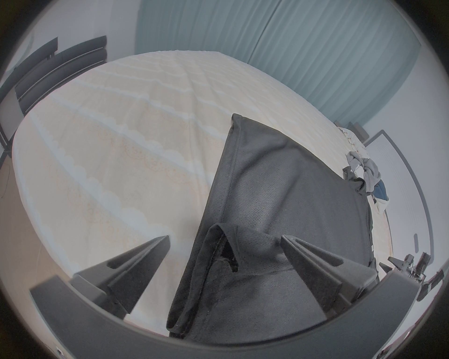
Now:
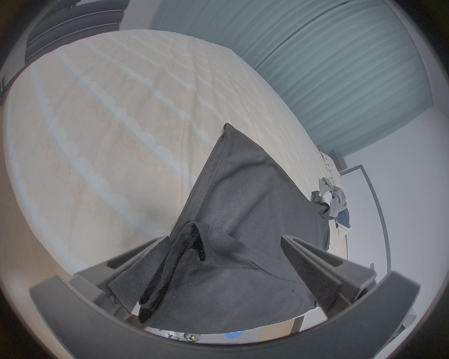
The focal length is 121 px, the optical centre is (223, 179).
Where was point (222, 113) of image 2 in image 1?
[226, 107]
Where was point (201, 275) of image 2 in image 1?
[238, 287]
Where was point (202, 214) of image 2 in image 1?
[227, 213]
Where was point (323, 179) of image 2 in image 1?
[350, 153]
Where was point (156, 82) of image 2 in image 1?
[152, 94]
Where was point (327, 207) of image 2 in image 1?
[363, 181]
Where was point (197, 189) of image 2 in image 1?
[217, 187]
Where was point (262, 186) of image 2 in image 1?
[290, 171]
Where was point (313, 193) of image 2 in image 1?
[344, 170]
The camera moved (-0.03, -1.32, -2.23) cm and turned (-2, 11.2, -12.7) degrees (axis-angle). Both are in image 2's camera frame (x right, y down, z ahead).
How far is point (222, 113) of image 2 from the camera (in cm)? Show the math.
In image 1: (226, 107)
Lens distortion: too large to triangulate
Estimated depth ≈ 24.2 cm
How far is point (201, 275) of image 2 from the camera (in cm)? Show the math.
In image 1: (238, 287)
Lens distortion: too large to triangulate
Estimated depth ≈ 10.5 cm
